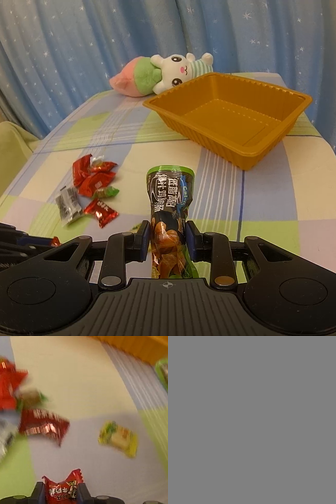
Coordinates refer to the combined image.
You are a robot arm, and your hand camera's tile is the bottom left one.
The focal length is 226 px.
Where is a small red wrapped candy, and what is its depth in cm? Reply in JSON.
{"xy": [63, 494], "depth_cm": 14.9}
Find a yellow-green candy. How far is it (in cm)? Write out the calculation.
Position in the image: (118, 438)
Opposite edges: (100, 429), (137, 447)
Size in the image = sqrt((137 - 100)^2 + (447 - 429)^2) = 41 px
Actual size ≈ 4.7 cm
Distance from the camera = focal length * actual size / size in the image = 226 * 4.7 / 41 = 25.9 cm
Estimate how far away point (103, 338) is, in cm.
34.5
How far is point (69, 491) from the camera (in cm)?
14.9
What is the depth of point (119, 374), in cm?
31.8
